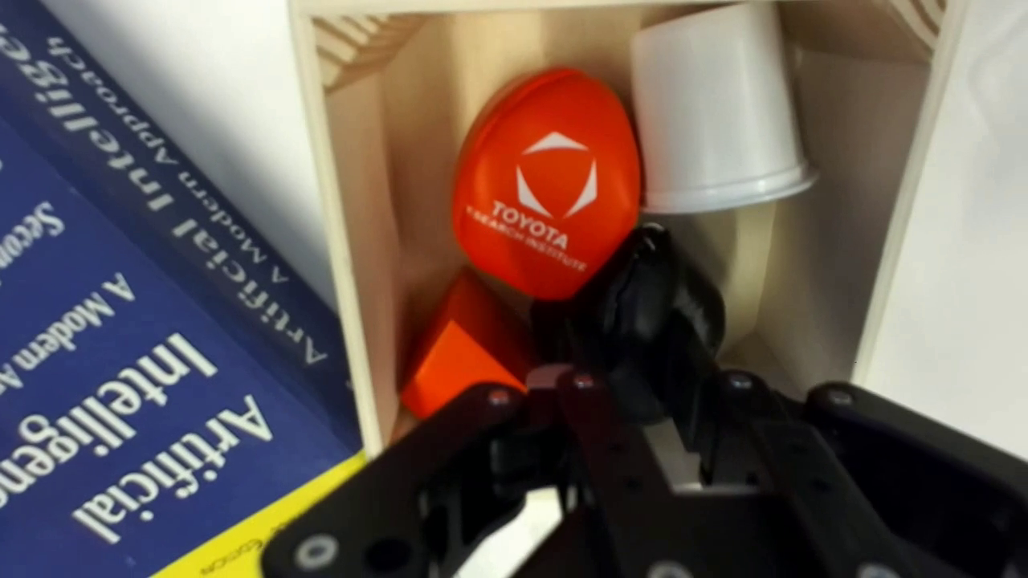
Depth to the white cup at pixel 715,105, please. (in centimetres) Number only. 14.8
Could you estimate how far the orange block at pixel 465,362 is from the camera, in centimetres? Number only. 16.3
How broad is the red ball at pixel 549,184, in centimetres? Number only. 5.2
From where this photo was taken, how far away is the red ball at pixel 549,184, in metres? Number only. 0.156
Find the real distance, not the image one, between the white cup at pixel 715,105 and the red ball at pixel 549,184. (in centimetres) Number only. 4.6
